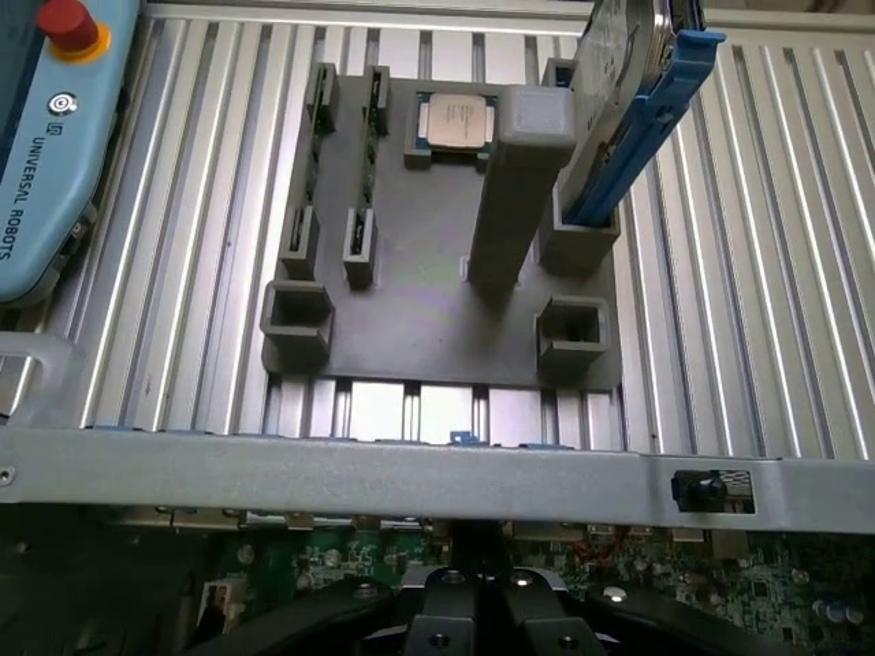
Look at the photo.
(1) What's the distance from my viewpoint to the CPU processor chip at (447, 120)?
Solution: 35.4 centimeters.
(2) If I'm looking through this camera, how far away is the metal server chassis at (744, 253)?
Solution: 34.9 centimeters.
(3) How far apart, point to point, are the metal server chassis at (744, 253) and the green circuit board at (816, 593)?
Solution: 20.1 centimeters.
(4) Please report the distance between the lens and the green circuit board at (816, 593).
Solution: 25.9 centimeters.
